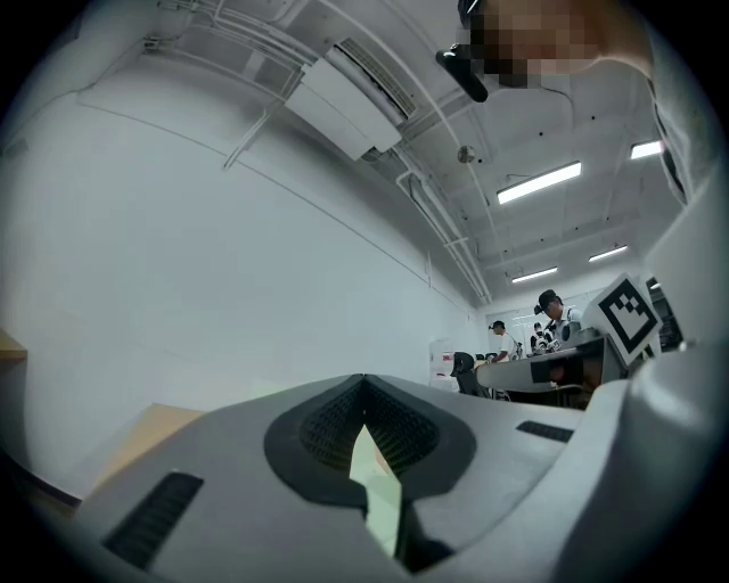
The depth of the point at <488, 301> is 485.7 centimeters.
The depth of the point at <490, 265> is 425.5 centimeters.
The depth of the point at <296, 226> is 111.9 centimeters.
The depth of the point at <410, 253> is 232.0 centimeters.
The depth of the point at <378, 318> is 152.4 centimeters.
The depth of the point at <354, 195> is 171.0 centimeters.
